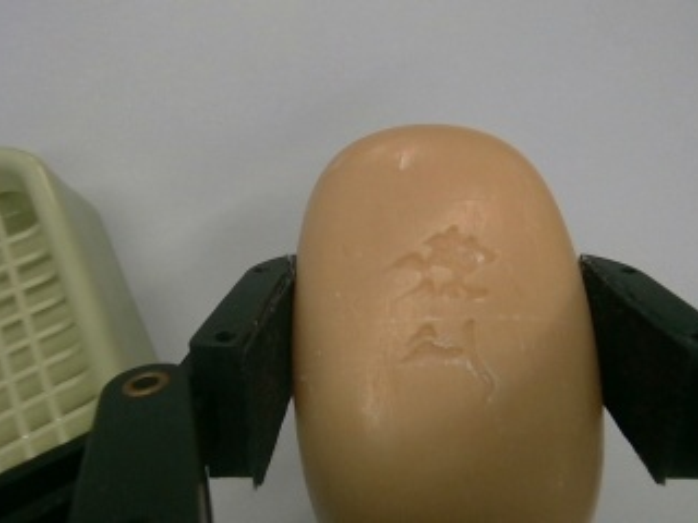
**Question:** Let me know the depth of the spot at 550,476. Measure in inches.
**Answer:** 2.8in

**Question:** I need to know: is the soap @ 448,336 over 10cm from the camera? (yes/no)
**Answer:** no

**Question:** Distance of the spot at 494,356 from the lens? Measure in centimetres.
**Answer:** 7.3cm

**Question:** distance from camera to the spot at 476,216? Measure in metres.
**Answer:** 0.081m

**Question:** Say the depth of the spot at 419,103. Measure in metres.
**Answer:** 0.214m

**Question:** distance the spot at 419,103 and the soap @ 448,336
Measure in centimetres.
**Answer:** 16.4cm

